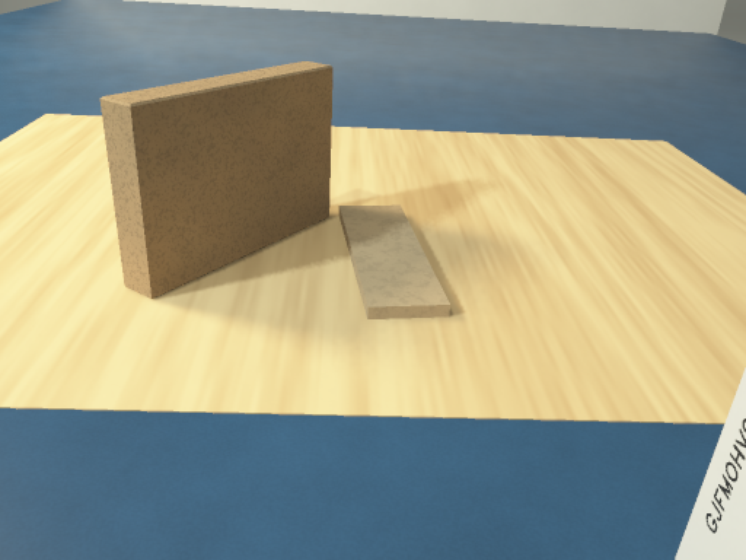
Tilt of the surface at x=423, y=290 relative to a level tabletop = 0 degrees
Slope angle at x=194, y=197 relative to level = 90 degrees
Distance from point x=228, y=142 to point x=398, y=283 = 7.9 cm
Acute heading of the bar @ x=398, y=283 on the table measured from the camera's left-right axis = 81 degrees
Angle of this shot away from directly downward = 63 degrees
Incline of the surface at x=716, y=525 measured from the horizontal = 90 degrees
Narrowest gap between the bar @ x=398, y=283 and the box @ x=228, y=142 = 0.5 cm
